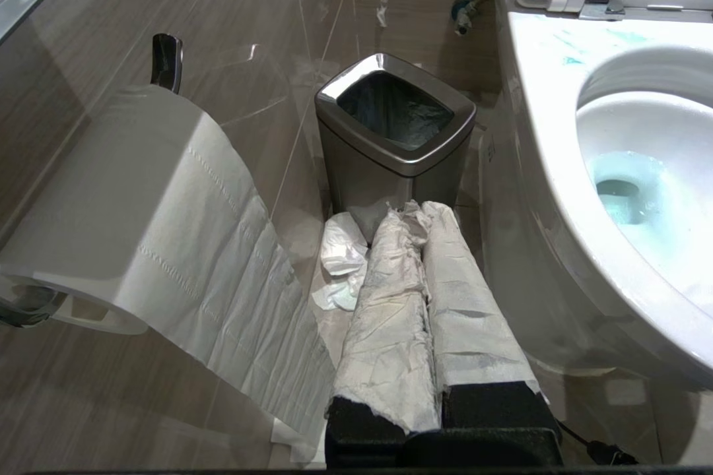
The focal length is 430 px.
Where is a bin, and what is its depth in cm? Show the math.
Position in the image: (395, 117)
Edges: (324, 156), (471, 130)
Apparent span = √((471 − 324)² + (156 − 130)²) = 149 px
True span ≈ 25.6 cm
Depth = focal length × true span ÷ apparent span = 430 × 25.6 ÷ 149 = 73.9 cm
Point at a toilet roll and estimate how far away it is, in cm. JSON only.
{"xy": [146, 236], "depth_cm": 19.0}
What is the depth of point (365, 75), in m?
0.731
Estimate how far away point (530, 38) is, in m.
0.562
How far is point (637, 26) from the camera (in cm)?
56.8
